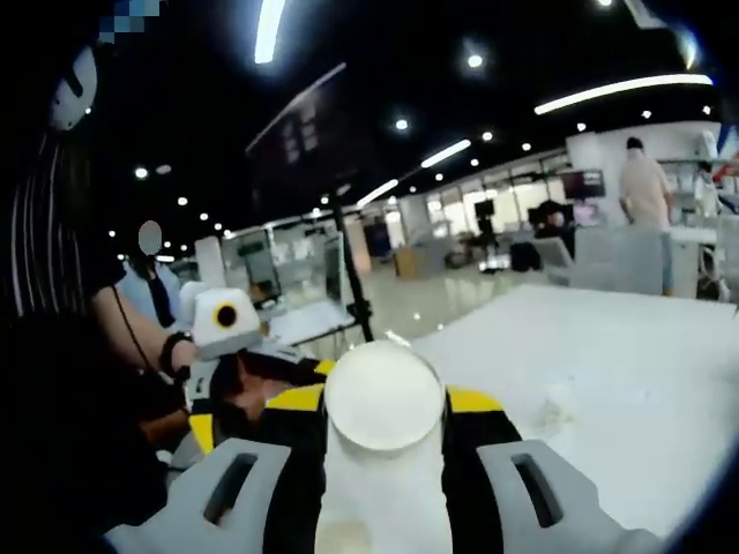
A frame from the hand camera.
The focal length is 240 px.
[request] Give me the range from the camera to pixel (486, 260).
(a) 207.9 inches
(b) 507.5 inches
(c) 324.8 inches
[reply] a
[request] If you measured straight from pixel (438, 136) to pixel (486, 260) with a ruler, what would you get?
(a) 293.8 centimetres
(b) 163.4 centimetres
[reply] a
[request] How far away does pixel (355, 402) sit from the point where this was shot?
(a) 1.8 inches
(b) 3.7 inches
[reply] b
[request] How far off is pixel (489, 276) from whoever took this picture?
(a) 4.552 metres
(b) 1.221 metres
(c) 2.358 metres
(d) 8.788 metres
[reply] a
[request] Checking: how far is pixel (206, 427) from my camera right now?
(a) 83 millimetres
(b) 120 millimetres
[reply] b
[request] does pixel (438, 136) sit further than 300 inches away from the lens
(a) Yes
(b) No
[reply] b
